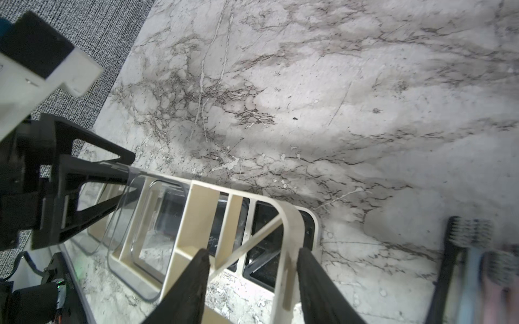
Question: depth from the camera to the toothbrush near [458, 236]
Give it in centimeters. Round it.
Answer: about 14cm

